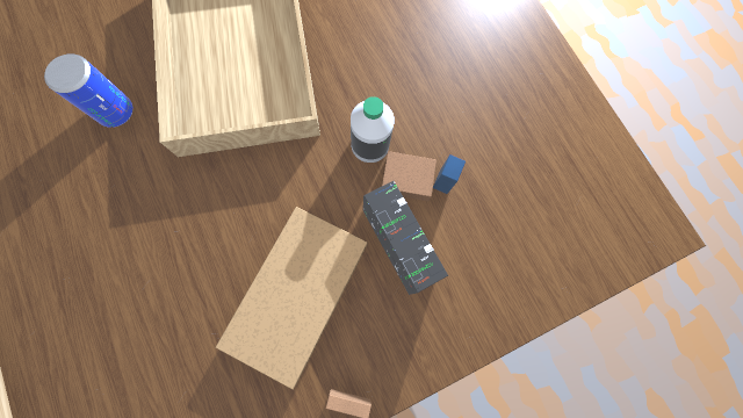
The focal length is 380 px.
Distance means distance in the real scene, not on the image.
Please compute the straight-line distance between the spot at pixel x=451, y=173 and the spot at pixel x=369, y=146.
Around 5.4in
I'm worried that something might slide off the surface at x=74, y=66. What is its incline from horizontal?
Around 0°
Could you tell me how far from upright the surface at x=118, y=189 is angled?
Around 90°
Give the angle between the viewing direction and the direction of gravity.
Around 14°
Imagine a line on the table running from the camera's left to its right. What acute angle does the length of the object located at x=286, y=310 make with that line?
Around 63°
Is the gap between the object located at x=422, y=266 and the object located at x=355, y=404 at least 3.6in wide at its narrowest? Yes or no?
Yes
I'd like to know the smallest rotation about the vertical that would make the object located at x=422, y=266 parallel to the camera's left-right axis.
Around 62°
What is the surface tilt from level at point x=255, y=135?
Around 90°
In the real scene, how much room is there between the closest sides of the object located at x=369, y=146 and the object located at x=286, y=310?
Around 5.2in
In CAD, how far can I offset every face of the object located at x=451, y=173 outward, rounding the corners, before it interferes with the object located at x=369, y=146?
Around 3.9in
